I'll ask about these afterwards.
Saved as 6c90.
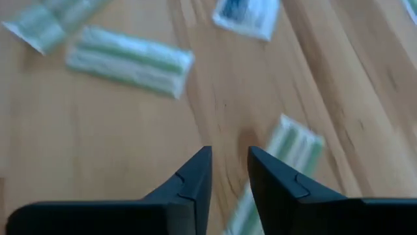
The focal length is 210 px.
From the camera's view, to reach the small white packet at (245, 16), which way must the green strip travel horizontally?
right
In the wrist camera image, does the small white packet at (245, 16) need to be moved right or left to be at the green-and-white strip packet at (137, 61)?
left
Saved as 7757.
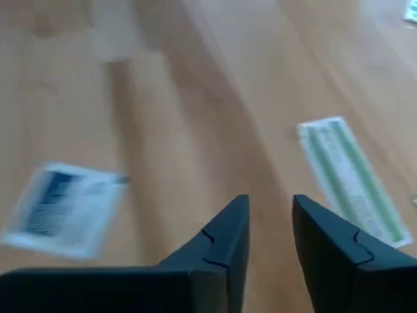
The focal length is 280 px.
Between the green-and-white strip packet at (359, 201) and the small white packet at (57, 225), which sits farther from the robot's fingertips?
the small white packet
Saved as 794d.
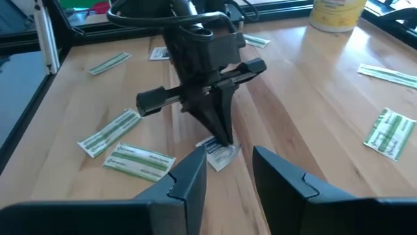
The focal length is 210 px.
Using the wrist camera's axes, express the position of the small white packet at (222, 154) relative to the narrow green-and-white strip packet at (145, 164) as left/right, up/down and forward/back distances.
10.0 cm right / 1.2 cm up / 0.6 cm forward
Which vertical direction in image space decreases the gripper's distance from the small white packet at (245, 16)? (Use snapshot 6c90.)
up
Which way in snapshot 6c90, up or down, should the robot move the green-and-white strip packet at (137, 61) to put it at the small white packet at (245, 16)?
up
